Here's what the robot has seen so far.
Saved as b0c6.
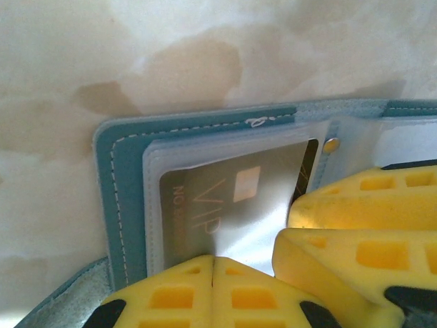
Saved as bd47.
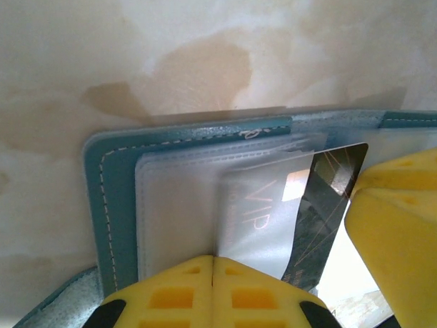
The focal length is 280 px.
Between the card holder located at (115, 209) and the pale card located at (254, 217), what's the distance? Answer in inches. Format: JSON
{"answer_in": 1.7}
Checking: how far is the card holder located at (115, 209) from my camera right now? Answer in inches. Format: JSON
{"answer_in": 2.7}
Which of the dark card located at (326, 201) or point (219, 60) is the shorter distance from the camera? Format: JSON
{"answer": "point (219, 60)"}
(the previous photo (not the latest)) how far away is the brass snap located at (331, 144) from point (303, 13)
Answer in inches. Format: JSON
{"answer_in": 1.8}
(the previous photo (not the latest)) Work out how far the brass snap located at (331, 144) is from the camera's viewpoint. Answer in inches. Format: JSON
{"answer_in": 4.0}
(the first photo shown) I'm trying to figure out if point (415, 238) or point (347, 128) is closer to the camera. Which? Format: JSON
{"answer": "point (415, 238)"}
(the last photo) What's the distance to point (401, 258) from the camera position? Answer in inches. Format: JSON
{"answer_in": 2.7}
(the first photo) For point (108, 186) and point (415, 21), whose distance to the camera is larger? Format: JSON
{"answer": "point (415, 21)"}
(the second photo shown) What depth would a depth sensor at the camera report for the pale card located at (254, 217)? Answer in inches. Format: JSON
{"answer_in": 3.5}
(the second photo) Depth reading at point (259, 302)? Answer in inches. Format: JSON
{"answer_in": 2.9}
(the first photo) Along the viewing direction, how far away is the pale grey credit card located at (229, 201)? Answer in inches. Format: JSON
{"answer_in": 3.3}
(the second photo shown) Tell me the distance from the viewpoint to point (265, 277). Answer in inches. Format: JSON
{"answer_in": 3.0}
